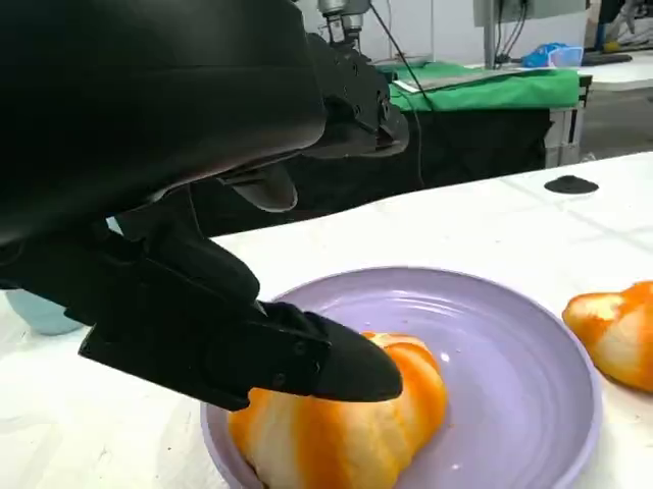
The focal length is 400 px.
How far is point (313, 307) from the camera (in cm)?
29.4
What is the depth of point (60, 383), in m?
0.273
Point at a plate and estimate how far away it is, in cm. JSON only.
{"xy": [509, 337], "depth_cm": 24.0}
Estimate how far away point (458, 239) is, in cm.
39.8
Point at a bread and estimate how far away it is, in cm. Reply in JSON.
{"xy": [346, 427], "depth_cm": 15.3}
